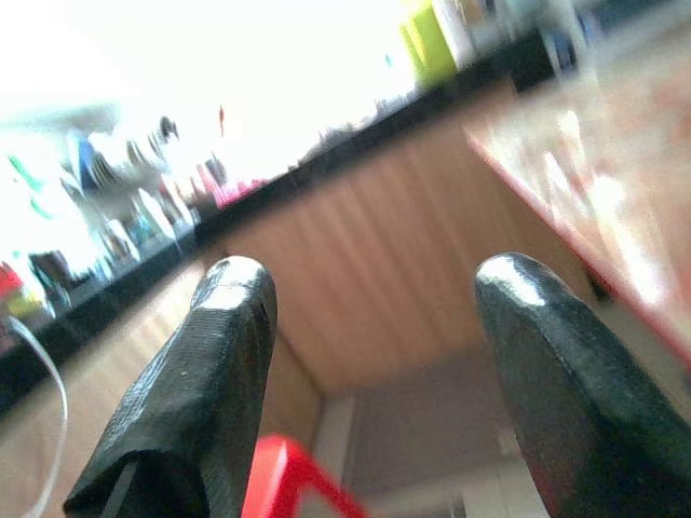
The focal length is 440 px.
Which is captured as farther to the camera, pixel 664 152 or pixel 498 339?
pixel 664 152

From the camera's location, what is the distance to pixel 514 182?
45.1 cm

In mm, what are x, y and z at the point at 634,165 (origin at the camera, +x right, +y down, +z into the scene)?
(224, -75, 344)

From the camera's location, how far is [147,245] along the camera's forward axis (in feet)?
3.879

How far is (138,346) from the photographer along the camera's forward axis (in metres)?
0.923

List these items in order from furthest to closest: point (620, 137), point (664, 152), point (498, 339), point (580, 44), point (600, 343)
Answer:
point (580, 44) > point (620, 137) > point (664, 152) > point (498, 339) > point (600, 343)

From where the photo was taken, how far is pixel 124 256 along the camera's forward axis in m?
1.141

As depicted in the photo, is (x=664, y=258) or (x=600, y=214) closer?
(x=664, y=258)

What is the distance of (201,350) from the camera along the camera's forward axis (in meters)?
0.065

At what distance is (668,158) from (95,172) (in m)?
1.271

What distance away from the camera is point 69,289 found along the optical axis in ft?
3.212

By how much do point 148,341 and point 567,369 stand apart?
1.014m

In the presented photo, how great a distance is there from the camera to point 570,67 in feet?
3.164

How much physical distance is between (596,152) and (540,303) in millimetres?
404

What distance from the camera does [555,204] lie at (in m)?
0.339

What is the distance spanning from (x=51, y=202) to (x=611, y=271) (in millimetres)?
1193

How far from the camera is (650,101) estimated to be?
50.5cm

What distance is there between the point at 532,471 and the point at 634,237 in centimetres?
21.3

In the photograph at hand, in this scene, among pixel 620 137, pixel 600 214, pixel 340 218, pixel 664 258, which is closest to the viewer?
pixel 664 258

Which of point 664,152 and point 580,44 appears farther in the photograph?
point 580,44

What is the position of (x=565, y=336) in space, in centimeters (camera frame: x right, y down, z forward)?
(3.4, 1.2, 6.9)

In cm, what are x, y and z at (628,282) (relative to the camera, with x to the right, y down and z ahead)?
(13.4, 1.1, 21.0)

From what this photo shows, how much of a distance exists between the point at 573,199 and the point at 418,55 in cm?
86.4
